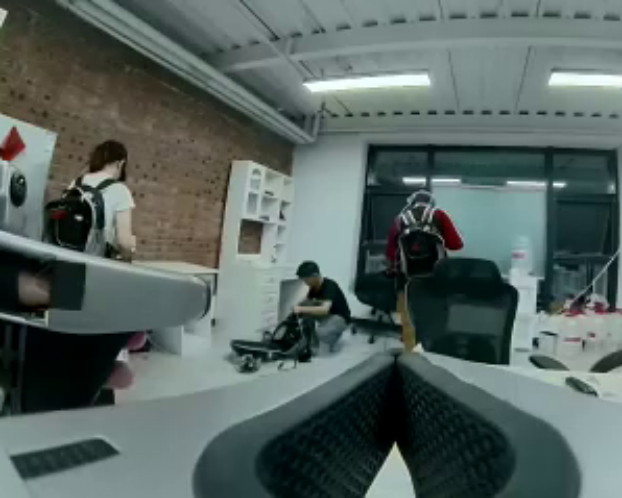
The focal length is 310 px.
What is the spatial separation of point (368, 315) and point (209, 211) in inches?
88.94

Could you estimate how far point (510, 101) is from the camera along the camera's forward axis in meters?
2.84

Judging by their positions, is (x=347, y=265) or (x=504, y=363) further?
(x=347, y=265)

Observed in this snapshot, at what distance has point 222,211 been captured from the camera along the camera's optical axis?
12.428 ft

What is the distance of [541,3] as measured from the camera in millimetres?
1370

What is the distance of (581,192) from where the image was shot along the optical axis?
9.757 feet

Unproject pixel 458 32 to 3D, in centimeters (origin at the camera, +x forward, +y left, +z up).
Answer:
(180.6, -101.4, 159.8)

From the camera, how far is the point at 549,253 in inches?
125.08

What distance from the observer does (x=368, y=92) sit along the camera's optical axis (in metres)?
3.43

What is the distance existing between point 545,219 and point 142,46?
4.63 metres

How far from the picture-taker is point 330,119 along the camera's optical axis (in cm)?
439.4

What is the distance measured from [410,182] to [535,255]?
1953mm

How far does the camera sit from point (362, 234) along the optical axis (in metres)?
4.43

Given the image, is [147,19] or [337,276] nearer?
[147,19]

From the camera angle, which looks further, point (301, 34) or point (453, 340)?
point (301, 34)

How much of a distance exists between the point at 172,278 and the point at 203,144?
11.861 feet

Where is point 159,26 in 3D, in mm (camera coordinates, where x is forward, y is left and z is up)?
(2651, 1612, 2079)

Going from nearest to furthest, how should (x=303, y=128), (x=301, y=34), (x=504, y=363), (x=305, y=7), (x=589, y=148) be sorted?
1. (x=504, y=363)
2. (x=305, y=7)
3. (x=301, y=34)
4. (x=589, y=148)
5. (x=303, y=128)

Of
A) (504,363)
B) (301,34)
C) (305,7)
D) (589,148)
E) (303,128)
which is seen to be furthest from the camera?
(303,128)

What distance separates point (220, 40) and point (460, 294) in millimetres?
3174

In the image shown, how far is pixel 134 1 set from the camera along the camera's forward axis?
7.408 ft

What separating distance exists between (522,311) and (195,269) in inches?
131.52

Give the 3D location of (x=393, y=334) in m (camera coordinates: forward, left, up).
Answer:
(3.541, -0.908, -1.002)
